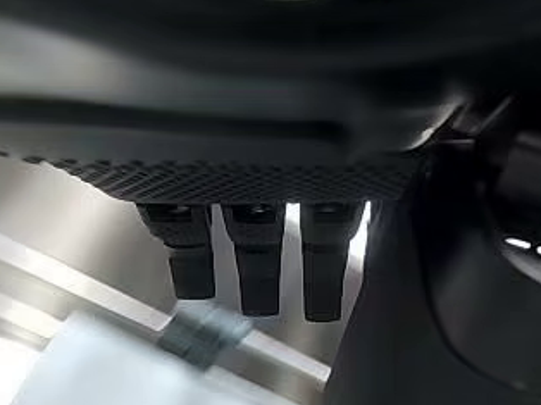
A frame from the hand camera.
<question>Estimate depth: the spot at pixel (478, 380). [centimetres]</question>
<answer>Around 5.9 centimetres.</answer>
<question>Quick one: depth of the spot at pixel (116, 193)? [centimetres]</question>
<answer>8.9 centimetres, roughly.</answer>
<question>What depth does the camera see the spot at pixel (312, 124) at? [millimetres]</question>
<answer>Roughly 61 millimetres.</answer>
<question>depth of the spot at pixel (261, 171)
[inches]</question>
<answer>I'd estimate 3.0 inches.</answer>
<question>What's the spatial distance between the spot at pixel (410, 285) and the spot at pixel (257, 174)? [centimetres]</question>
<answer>Estimated: 2.8 centimetres.</answer>
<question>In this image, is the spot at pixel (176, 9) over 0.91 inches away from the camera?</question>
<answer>Yes.</answer>
